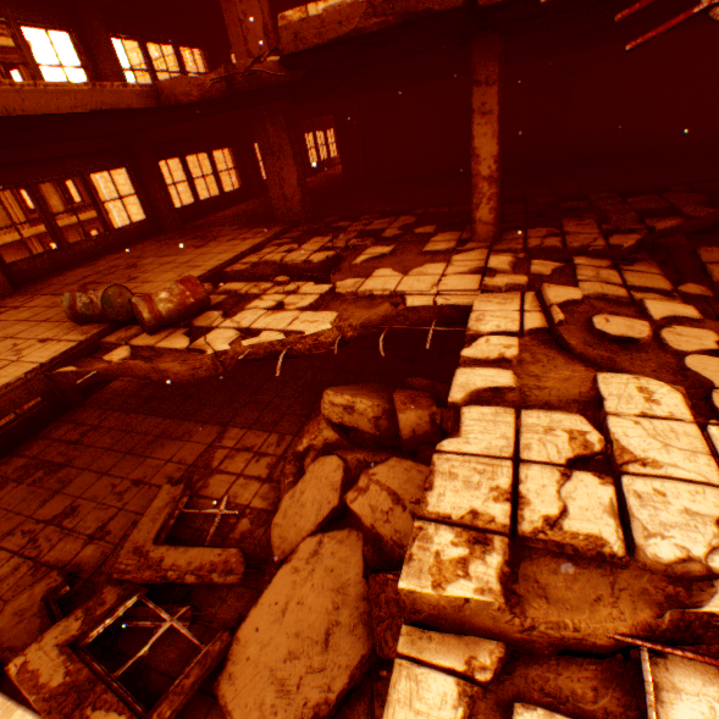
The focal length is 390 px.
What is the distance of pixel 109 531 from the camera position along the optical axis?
637 cm

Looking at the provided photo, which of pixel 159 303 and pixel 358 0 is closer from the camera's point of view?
pixel 358 0

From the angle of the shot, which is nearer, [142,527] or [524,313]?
[524,313]

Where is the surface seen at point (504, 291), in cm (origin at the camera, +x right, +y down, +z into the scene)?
(179, -84, 479)

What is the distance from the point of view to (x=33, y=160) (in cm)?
880

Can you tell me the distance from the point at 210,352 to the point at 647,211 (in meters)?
7.37

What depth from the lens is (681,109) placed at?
10.4m

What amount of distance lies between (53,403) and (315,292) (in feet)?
26.3

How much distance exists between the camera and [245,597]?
5074 mm

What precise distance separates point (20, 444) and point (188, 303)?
6773mm

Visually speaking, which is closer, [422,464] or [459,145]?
[422,464]

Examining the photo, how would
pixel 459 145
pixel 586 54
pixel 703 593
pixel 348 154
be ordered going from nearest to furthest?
pixel 703 593, pixel 586 54, pixel 459 145, pixel 348 154

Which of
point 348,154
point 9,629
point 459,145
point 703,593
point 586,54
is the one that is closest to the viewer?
point 703,593

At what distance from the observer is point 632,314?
4.14 meters

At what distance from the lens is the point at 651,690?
1668 mm

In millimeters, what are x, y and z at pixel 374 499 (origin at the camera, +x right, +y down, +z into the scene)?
(181, 1713, 4777)

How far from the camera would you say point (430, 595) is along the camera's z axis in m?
1.98

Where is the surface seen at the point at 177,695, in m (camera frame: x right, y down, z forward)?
(-1.83, 3.38, 3.96)

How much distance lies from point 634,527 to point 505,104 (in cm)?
1310

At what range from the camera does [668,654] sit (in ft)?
5.80

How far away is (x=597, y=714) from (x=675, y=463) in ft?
4.63

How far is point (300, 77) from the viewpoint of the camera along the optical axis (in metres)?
6.18

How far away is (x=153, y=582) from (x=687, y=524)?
20.2 ft
